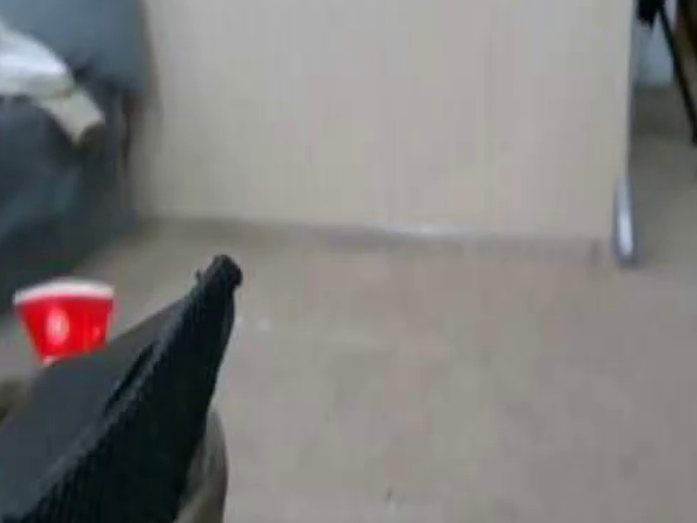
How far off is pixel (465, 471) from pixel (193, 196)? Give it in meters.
1.043 m.
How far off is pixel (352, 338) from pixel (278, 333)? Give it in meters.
0.134 m.
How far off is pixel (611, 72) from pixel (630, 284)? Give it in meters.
0.350 m.
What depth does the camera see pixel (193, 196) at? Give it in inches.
68.2 in.
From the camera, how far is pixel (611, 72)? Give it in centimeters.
139.2 cm.
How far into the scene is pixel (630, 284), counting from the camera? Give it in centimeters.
130.0 cm.
